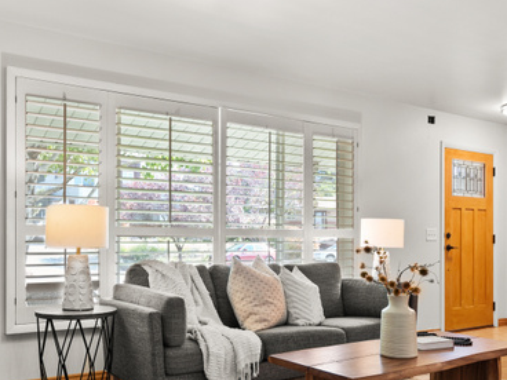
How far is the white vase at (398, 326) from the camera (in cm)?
312.9
